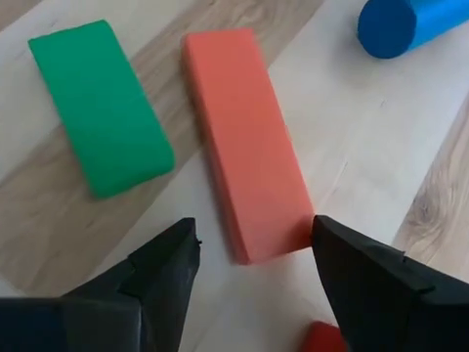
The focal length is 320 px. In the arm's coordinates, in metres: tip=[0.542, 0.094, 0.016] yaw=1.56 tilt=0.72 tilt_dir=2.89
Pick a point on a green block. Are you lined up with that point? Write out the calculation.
Green block: pixel (101, 108)
Where the gripper would land, going straight down: (258, 231)
Gap right in the picture ≈ -0.055 m
Gap up in the picture ≈ 0.039 m
Picture right, in the arm's axes = (cos(yaw), sin(yaw)) = (cos(1.56), sin(1.56)) = (0.011, 1.000)
Picture up, in the arm's axes = (-sin(yaw), cos(yaw)) = (-1.000, 0.011)
Move = gap right · picture right + gap up · picture up = -0.055 · (0.011, 1.000) + 0.039 · (-1.000, 0.011) = (-0.040, -0.055) m
New position = tip + move = (0.542, 0.094) + (-0.040, -0.055) = (0.502, 0.039) m
Distance to move = √((-0.040)² + (-0.055)²) = 0.068 m
Lined up (within 0.02 m)? 0.068 ≥ 0.02, so no
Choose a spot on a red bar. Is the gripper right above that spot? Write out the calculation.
Red bar: pixel (246, 147)
Where the gripper would land, going straight down: (258, 231)
Gap right in the picture ≈ -0.005 m
Gap up in the picture ≈ 0.029 m
Picture right, in the arm's axes = (cos(yaw), sin(yaw)) = (cos(1.56), sin(1.56)) = (0.011, 1.000)
Picture up, in the arm's axes = (-sin(yaw), cos(yaw)) = (-1.000, 0.011)
Move = gap right · picture right + gap up · picture up = -0.005 · (0.011, 1.000) + 0.029 · (-1.000, 0.011) = (-0.029, -0.005) m
New position = tip + move = (0.542, 0.094) + (-0.029, -0.005) = (0.513, 0.089) m
Distance to move = √((-0.029)² + (-0.005)²) = 0.029 m
Lined up (within 0.02 m)? 0.029 ≥ 0.02, so no
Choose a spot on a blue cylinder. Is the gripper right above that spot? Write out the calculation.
Blue cylinder: pixel (423, 23)
Where the gripper would land, going straight down: (258, 231)
Gap right in the picture ≈ 0.070 m
Gap up in the picture ≈ 0.088 m
Picture right, in the arm's axes = (cos(yaw), sin(yaw)) = (cos(1.56), sin(1.56)) = (0.011, 1.000)
Picture up, in the arm's axes = (-sin(yaw), cos(yaw)) = (-1.000, 0.011)
Move = gap right · picture right + gap up · picture up = 0.070 · (0.011, 1.000) + 0.088 · (-1.000, 0.011) = (-0.087, 0.071) m
New position = tip + move = (0.542, 0.094) + (-0.087, 0.071) = (0.455, 0.165) m
Distance to move = √((-0.087)² + 0.071²) = 0.112 m
Lined up (within 0.02 m)? 0.112 ≥ 0.02, so no
